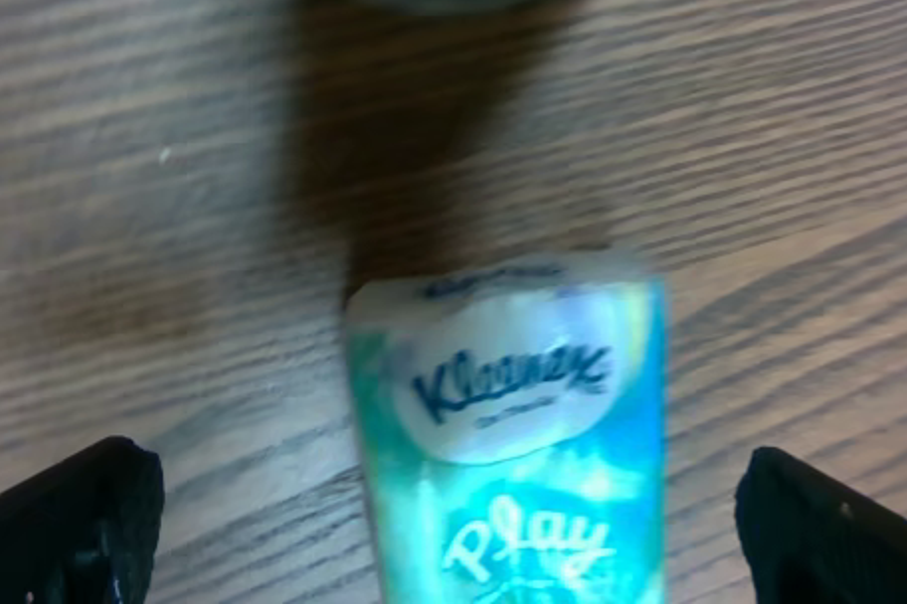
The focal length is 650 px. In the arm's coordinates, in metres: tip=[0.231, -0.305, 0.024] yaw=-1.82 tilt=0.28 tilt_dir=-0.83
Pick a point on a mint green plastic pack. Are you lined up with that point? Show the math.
Mint green plastic pack: at (510, 354)
Where the gripper would land: (431, 456)
Error right in the image ≈ 0.012 m
Error up in the image ≈ 0.018 m
Image right, in the arm's axes = (cos(yaw), sin(yaw)) = (cos(-1.82), sin(-1.82)) = (-0.247, -0.969)
Image up, in the arm's axes = (-sin(yaw), cos(yaw)) = (0.969, -0.247)
Move = error right × image right + error up × image up = 0.012 × (-0.247, -0.969) + 0.018 × (0.969, -0.247) = (0.014, -0.016) m
Target = tip + move = (0.231, -0.305) + (0.014, -0.016) = (0.245, -0.321) m
Distance to move = √(0.014² + (-0.016)²) = 0.021 m
Lined up (within 0.02 m)? 0.021 ≥ 0.02, so no
